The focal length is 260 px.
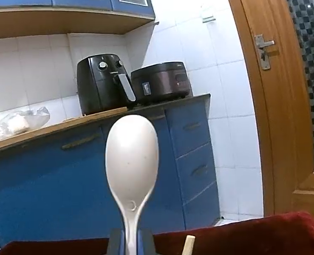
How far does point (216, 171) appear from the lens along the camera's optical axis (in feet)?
5.082

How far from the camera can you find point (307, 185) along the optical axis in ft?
3.942

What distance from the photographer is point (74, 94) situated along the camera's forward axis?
140.7 cm

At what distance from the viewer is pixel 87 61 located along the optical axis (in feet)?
3.840

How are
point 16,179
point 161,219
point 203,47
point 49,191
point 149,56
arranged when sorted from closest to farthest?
point 16,179
point 49,191
point 161,219
point 203,47
point 149,56

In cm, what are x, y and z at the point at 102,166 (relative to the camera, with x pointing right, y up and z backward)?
(-18.9, -13.7, -89.3)

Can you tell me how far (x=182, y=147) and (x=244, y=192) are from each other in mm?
519

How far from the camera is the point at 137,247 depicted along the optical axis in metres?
0.107

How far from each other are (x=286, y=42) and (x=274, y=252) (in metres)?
1.163

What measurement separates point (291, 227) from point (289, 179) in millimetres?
1082

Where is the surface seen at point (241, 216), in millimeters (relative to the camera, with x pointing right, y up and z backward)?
(536, -531, -1491)

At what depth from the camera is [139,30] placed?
1662mm

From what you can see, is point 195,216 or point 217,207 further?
point 217,207

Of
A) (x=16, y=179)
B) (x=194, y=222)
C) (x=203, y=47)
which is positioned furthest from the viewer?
(x=203, y=47)

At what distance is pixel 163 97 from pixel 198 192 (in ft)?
1.770

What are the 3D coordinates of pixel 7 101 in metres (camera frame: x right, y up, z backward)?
(-0.705, 0.145, -1.103)

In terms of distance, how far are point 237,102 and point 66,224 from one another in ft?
3.504

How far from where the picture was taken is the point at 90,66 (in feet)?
3.811

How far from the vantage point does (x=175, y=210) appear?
3.953 ft

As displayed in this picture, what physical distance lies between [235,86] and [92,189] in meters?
0.945

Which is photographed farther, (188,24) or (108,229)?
(188,24)

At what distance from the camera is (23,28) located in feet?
3.560

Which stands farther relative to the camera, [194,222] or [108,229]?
[194,222]
